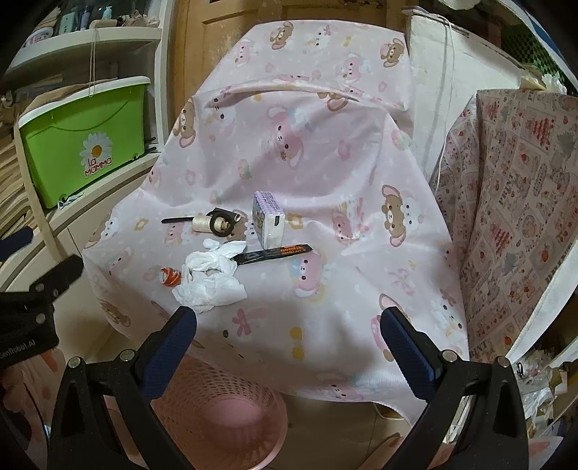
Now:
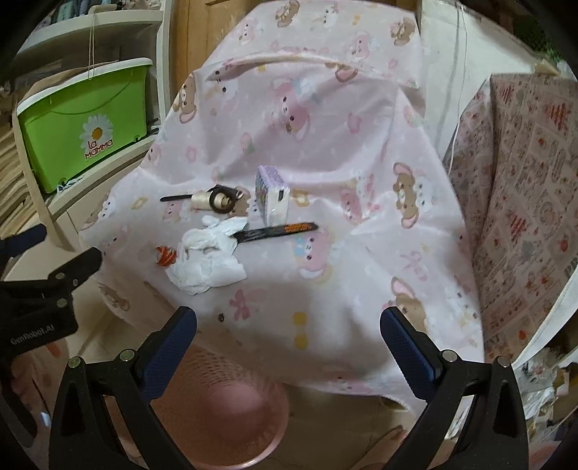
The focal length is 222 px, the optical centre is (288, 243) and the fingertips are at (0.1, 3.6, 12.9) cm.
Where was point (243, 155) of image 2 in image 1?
[240, 180]
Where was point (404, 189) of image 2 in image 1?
[392, 210]
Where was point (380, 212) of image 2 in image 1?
[369, 233]
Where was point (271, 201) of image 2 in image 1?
[267, 226]
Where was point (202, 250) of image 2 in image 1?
[205, 272]
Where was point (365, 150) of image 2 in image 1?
[355, 175]
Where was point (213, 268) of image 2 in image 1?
[216, 288]
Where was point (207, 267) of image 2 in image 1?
[211, 287]
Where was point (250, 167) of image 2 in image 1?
[247, 191]
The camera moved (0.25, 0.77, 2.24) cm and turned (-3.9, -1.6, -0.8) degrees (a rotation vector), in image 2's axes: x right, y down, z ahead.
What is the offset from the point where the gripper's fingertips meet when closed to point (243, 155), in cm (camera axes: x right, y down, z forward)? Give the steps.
Match in image 1: (240, 180)
Lens distortion: small
With the camera's turn undone = (240, 180) rotated by (3.9, 1.6, 0.8) degrees = (246, 163)
Disparity in y = 163 - 155 = 8 px, too small to triangulate
Depth: about 30.4 cm
Right of the camera: about -6.7 cm
Down from the camera: about -13.0 cm
Offset = (right, down, depth) - fingertips = (-6.7, -13.0, 30.4) - (0.1, 3.6, 12.9) = (-6.8, -16.6, 17.5) cm
Would closing now pinch that exact spot? no
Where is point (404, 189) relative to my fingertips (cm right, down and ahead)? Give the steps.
Match in image 1: (392, 210)
Lens distortion: too large to triangulate
Depth: about 29.1 cm
Right of the camera: about 17.2 cm
Down from the camera: about -8.1 cm
Offset = (right, down, depth) - fingertips = (17.2, -8.1, 29.1) - (0.1, 3.6, 12.9) = (17.1, -11.7, 16.2) cm
Would closing now pinch that exact spot? no
